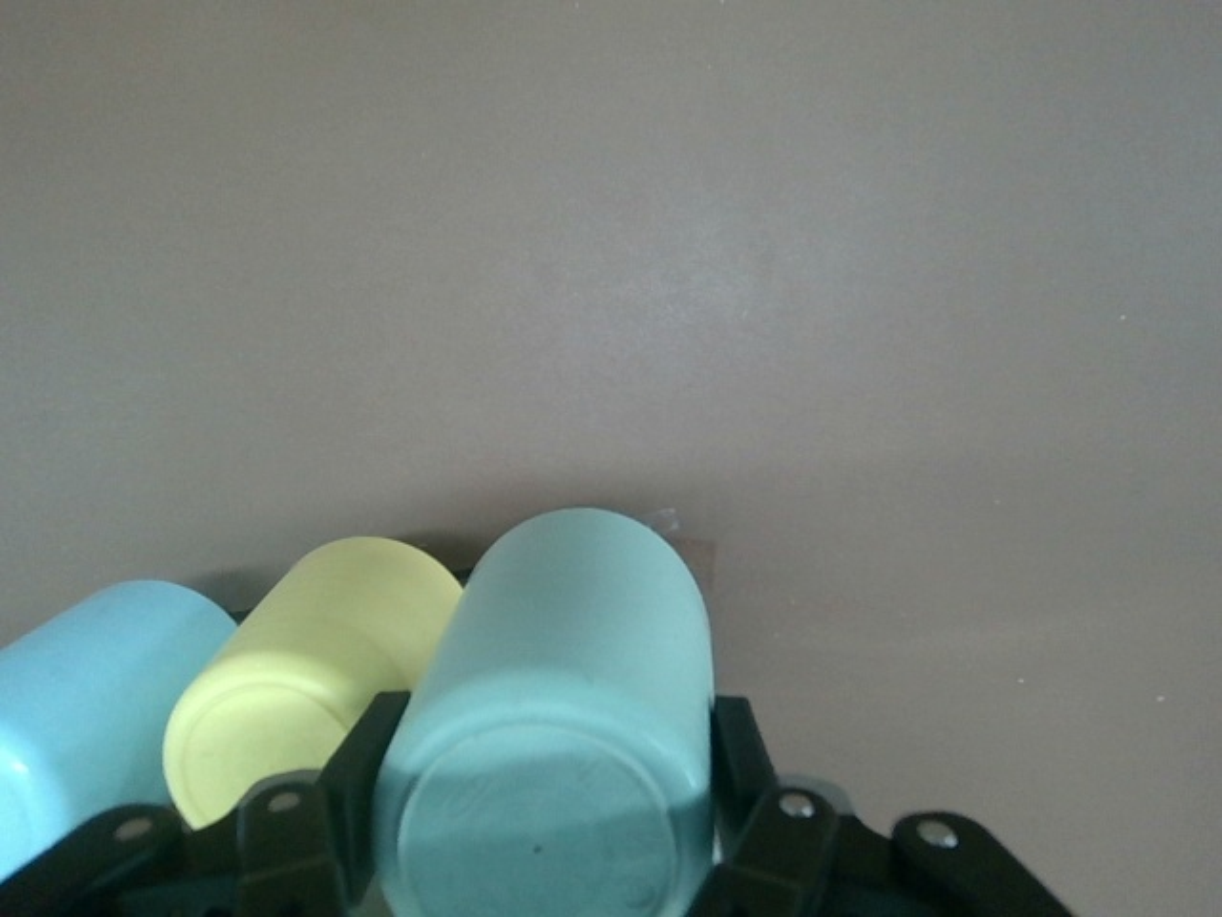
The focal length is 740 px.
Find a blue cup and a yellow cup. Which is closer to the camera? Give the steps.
Blue cup: at (541, 791), depth ≈ 11.7 cm
Yellow cup: at (350, 629), depth ≈ 19.8 cm
Depths: 11.7 < 19.8
Closer to the camera: blue cup
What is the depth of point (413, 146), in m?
0.325
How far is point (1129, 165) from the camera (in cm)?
33.2
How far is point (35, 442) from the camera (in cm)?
33.4
